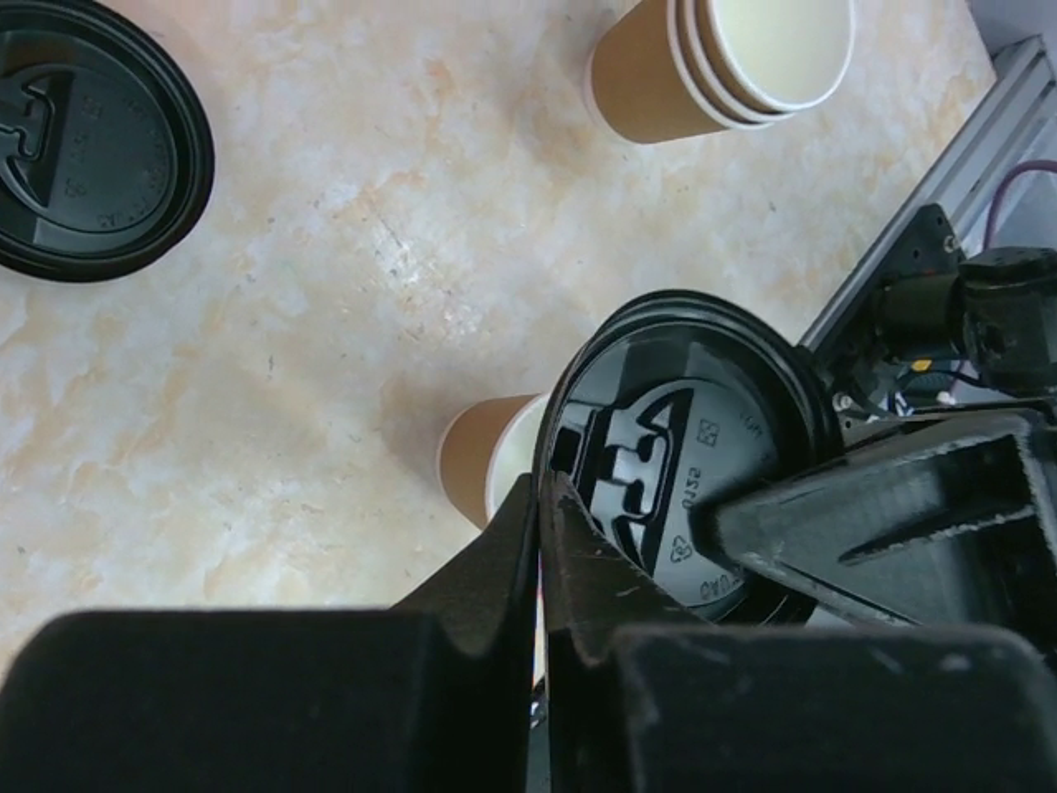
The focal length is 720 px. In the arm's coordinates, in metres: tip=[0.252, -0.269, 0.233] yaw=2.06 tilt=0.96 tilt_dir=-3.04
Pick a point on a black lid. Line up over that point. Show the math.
Black lid: pixel (48, 123)
Where the gripper would land: (322, 434)
Offset right in the picture ≈ -0.103 m
Offset up in the picture ≈ 0.113 m
Picture right, in the arm's axes = (cos(yaw), sin(yaw)) = (cos(2.06), sin(2.06)) = (-0.470, 0.883)
Picture up, in the arm's axes = (-sin(yaw), cos(yaw)) = (-0.883, -0.470)
Move = offset right × picture right + offset up × picture up = -0.103 × (-0.470, 0.883) + 0.113 × (-0.883, -0.470) = (-0.051, -0.144) m
New position = tip + move = (0.252, -0.269) + (-0.051, -0.144) = (0.201, -0.413) m
Distance to move = √((-0.051)² + (-0.144)²) = 0.153 m
Lined up to begin with (within 0.02 m)? 0.153 ≥ 0.02, so no
